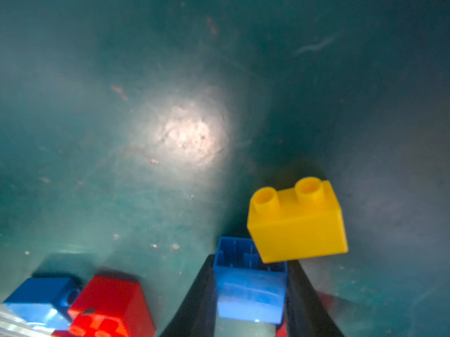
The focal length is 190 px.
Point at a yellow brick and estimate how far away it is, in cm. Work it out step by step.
Pixel: (296, 222)
Edge pixels: (248, 228), (341, 212)
Span in the image = sqrt((341 - 248)^2 + (228 - 212)^2) = 94 px
Real span ≈ 3.0 cm
Depth = focal length * real span / span in the image = 190 * 3.0 / 94 = 6.1 cm
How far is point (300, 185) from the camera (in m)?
0.065
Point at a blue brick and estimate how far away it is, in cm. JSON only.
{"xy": [251, 282], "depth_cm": 8.1}
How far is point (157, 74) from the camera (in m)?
0.063
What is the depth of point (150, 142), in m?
0.075
